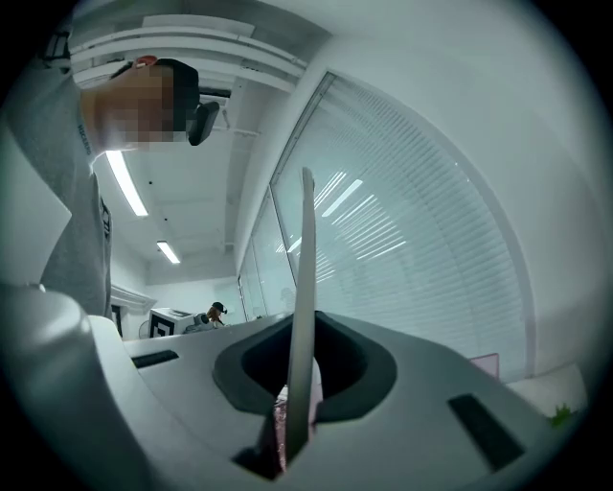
The spot at (227, 244) appears at a camera distance of 399.1 centimeters.
Looking through the camera, the spot at (280, 230) is about 106.8 centimeters away.
From where the picture was taken, the spot at (301, 128) is about 77.3 centimeters away.
Between the spot at (227, 244) and the spot at (256, 296), the distance is 259.6 centimeters.
Measured from the camera, the spot at (256, 296) is 208.8 centimeters away.
In this image, the depth of the spot at (214, 164) is roughly 184.5 centimeters.
The range from the camera to the spot at (323, 294) is 71.5 centimeters.
